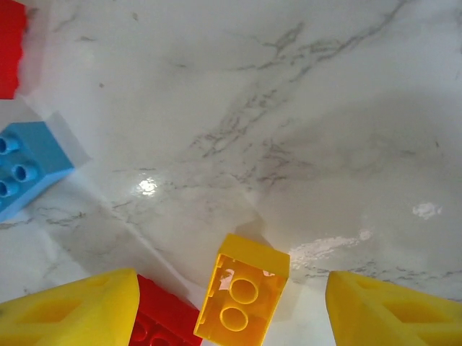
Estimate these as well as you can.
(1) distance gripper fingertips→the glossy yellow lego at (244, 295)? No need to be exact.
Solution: 4 centimetres
